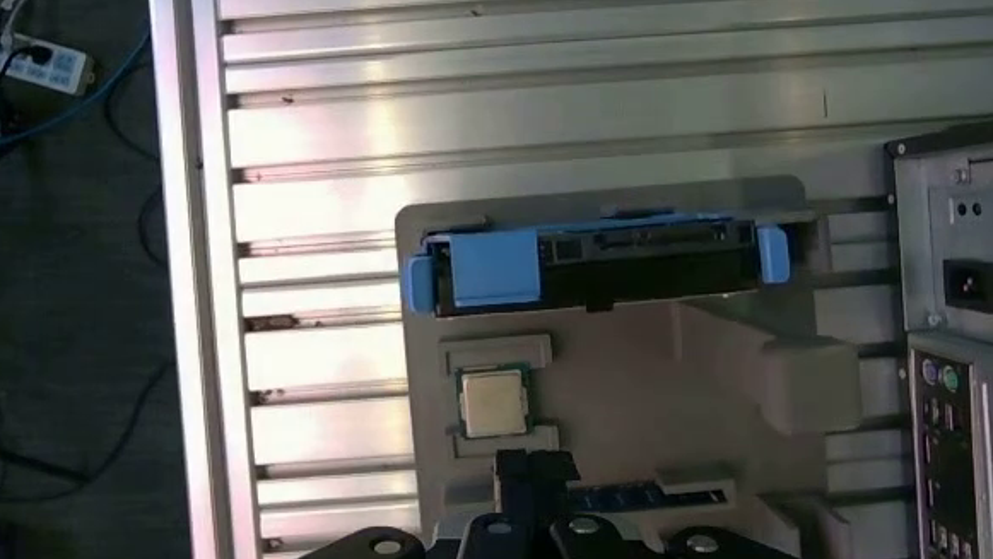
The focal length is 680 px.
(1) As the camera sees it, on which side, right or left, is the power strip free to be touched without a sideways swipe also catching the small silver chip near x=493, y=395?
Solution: left
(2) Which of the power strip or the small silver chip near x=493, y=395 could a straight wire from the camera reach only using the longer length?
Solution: the power strip
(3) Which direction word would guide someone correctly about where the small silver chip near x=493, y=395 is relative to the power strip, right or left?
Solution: right
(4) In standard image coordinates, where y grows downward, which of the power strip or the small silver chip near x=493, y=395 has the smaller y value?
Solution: the power strip
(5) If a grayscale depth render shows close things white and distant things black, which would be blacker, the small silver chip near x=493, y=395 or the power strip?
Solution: the power strip
